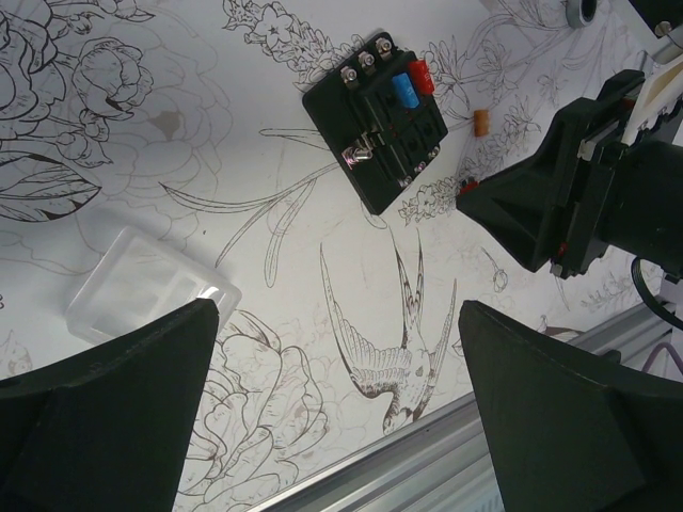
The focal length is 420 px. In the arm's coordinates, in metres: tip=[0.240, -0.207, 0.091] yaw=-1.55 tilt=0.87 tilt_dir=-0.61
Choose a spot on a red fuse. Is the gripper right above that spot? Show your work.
Red fuse: pixel (418, 68)
Going straight down, the gripper lands at: (235, 263)
Gap right in the image: about 0.100 m
Gap up in the image: about 0.102 m
Image right, in the arm's axes = (cos(yaw), sin(yaw)) = (cos(-1.55), sin(-1.55)) = (0.021, -1.000)
Image up, in the arm's axes = (-sin(yaw), cos(yaw)) = (1.000, 0.021)
Move = gap right * image right + gap up * image up = 0.100 * (0.021, -1.000) + 0.102 * (1.000, 0.021) = (0.104, -0.098) m
Goal = tip + move = (0.240, -0.207) + (0.104, -0.098) = (0.344, -0.305) m
Distance to move = sqrt(0.104^2 + (-0.098)^2) = 0.143 m
Lined up (within 0.02 m)? 0.143 >= 0.02, so no
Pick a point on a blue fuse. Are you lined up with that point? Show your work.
Blue fuse: pixel (403, 88)
Going straight down, the gripper lands at: (235, 263)
Gap right in the image: about 0.089 m
Gap up in the image: about 0.091 m
Image right, in the arm's axes = (cos(yaw), sin(yaw)) = (cos(-1.55), sin(-1.55)) = (0.021, -1.000)
Image up, in the arm's axes = (-sin(yaw), cos(yaw)) = (1.000, 0.021)
Move = gap right * image right + gap up * image up = 0.089 * (0.021, -1.000) + 0.091 * (1.000, 0.021) = (0.093, -0.087) m
Goal = tip + move = (0.240, -0.207) + (0.093, -0.087) = (0.333, -0.294) m
Distance to move = sqrt(0.093^2 + (-0.087)^2) = 0.127 m
Lined up (within 0.02 m)? 0.127 >= 0.02, so no
